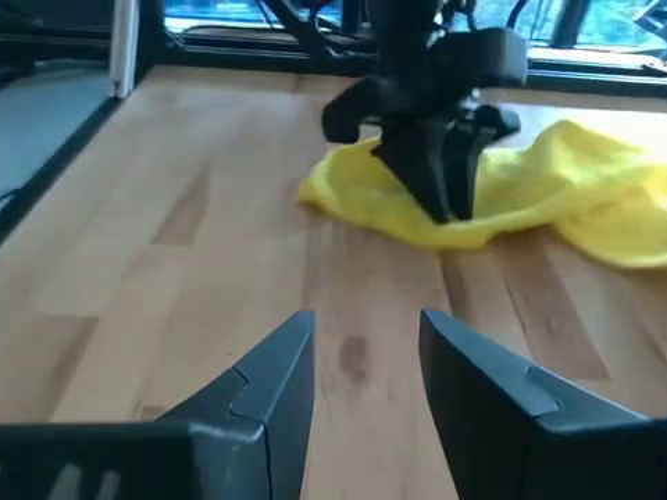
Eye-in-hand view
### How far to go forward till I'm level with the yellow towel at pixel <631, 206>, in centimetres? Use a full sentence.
The remaining forward travel before the fingers are even with the yellow towel at pixel <631, 206> is 25.3 centimetres.

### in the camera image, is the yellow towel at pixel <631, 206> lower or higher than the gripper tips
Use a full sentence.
The yellow towel at pixel <631, 206> is higher in the camera image.

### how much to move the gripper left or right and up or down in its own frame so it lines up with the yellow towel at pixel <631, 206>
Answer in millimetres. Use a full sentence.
The alignment correction needed for the yellow towel at pixel <631, 206> in the end effector's frame is 233 millimetres to the right and 36 millimetres down.

